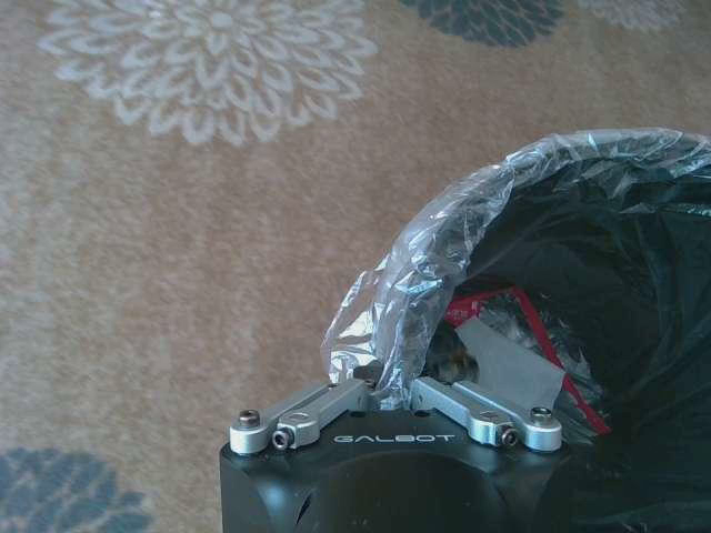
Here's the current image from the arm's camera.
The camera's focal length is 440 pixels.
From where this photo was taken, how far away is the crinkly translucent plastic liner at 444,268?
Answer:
17.0 centimetres
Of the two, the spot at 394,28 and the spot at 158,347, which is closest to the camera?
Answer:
The spot at 158,347
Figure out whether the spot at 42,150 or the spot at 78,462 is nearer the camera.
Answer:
The spot at 78,462
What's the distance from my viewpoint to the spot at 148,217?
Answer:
49.8 centimetres
